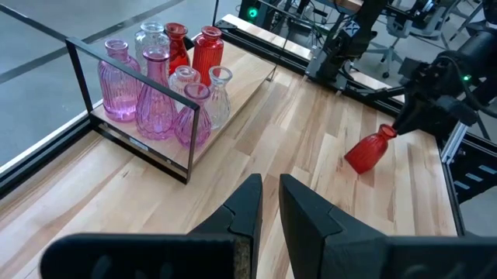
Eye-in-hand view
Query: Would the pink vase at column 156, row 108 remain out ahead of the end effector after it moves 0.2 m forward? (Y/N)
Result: Y
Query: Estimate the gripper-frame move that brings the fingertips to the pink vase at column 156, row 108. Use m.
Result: 0.15 to the left, 0.03 down, 0.28 forward
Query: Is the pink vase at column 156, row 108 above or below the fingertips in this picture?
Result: above
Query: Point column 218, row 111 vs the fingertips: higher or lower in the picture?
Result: higher
